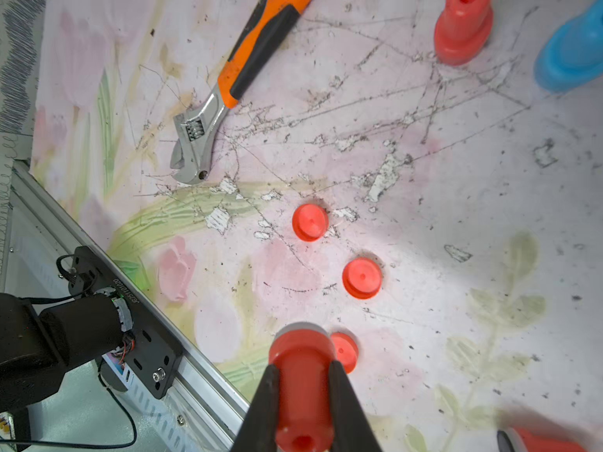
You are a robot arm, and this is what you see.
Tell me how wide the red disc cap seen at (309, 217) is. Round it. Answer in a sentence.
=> For the red disc cap seen at (309, 217), the width is 0.03 metres.
